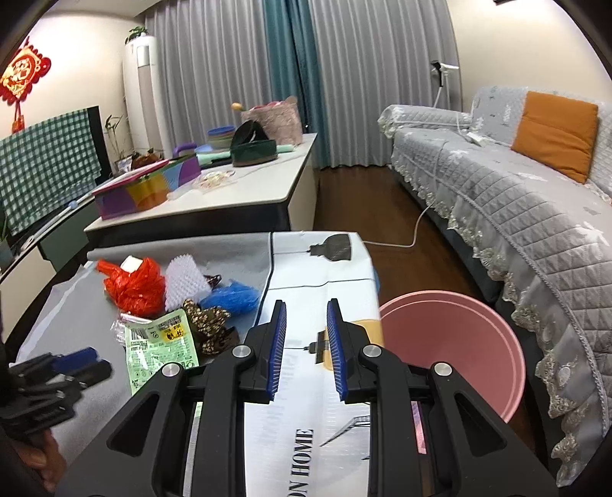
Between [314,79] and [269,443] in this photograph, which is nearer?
[269,443]

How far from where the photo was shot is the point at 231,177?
1.745 feet

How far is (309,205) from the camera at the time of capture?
2.303 feet

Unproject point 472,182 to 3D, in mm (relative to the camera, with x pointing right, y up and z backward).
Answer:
(517, 212, -573)

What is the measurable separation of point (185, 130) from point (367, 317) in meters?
2.531

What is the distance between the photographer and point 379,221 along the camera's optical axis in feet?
3.719

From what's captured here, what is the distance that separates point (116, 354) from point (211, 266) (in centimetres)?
22.6

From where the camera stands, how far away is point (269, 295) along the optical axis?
31.4 centimetres

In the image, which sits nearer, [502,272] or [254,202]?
[254,202]

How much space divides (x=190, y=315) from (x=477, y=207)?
0.750 m

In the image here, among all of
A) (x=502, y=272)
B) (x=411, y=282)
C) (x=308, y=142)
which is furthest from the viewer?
(x=308, y=142)

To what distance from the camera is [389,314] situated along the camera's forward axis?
0.329 meters

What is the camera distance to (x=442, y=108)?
156.8 cm

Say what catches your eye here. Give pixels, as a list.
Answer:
- grey quilted sofa (516, 214)

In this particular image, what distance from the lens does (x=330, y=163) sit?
2.087 m

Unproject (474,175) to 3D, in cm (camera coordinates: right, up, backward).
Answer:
(51.6, 22.9, -55.4)

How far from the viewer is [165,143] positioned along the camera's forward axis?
67.79 inches

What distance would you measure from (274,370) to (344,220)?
1.155m
